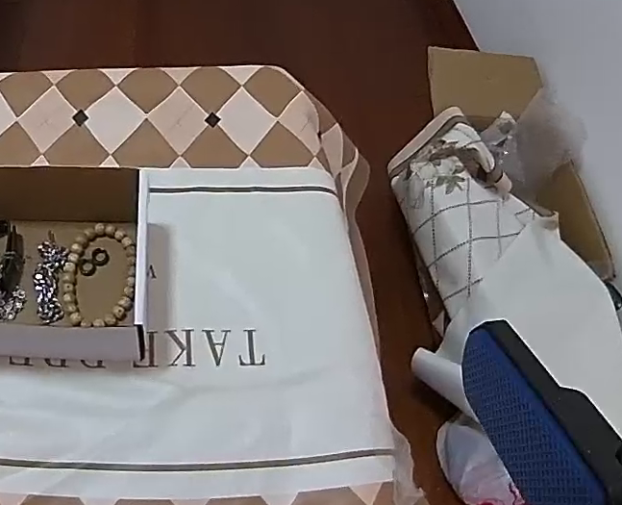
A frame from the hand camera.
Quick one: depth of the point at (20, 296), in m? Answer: Roughly 0.408 meters
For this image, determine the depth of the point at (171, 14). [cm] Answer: Roughly 122.4 centimeters
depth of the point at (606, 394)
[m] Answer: Roughly 0.738 meters
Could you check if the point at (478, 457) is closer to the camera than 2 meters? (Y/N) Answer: Y
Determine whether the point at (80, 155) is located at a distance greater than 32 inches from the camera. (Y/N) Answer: N
